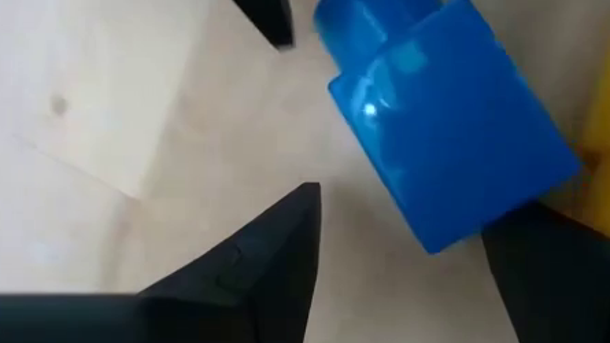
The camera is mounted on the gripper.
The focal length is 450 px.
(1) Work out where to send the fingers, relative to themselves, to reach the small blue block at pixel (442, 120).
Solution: Right 0.2 in, up 1.2 in, back 1.0 in
